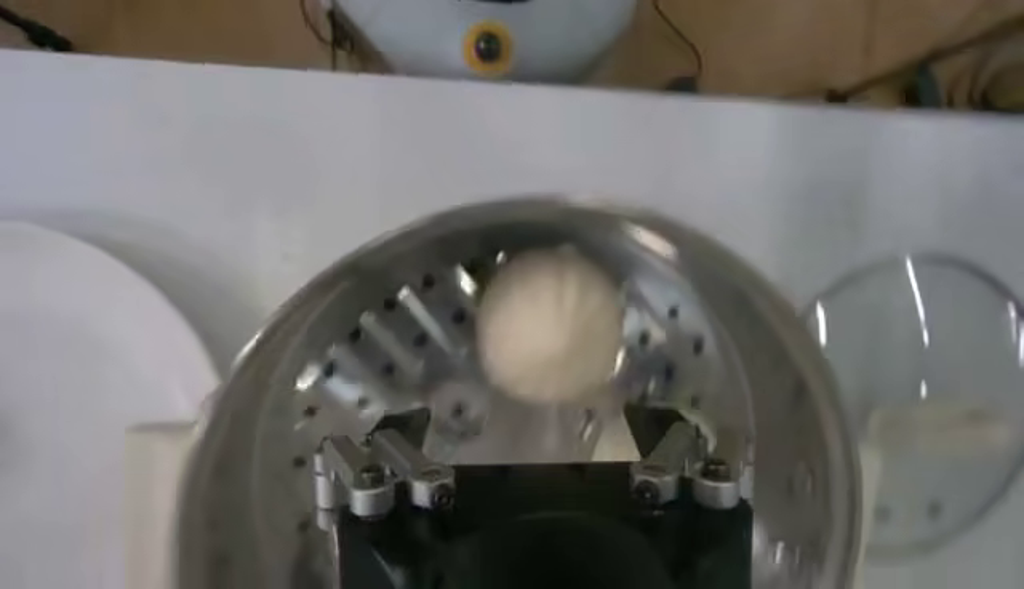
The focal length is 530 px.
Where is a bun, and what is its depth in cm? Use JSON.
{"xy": [548, 325], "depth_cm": 23.6}
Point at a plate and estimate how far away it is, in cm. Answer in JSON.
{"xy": [80, 386], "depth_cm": 38.9}
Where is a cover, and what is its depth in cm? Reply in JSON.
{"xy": [928, 400], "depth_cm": 48.4}
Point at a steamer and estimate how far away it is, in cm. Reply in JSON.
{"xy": [752, 386], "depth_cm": 28.5}
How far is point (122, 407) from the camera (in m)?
0.394
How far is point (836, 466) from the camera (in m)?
0.238
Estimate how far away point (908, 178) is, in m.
0.464
